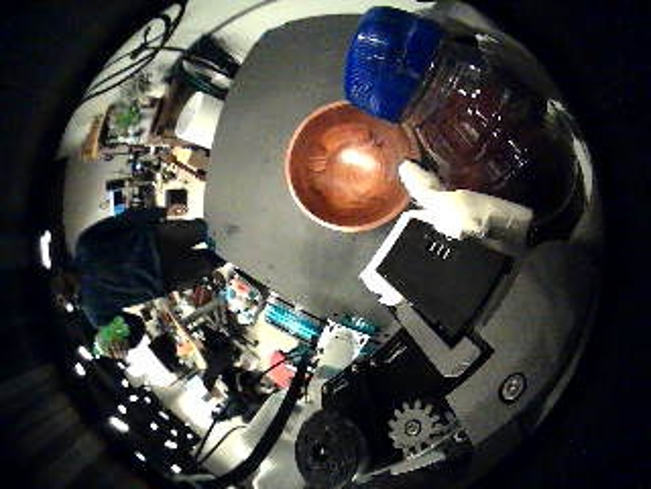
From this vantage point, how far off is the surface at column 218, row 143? Looks like 0.394 m.
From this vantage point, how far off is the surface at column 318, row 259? Looks like 0.350 m.
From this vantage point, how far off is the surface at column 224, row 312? Looks like 2.201 m.
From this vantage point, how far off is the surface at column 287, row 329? Looks like 0.568 m.
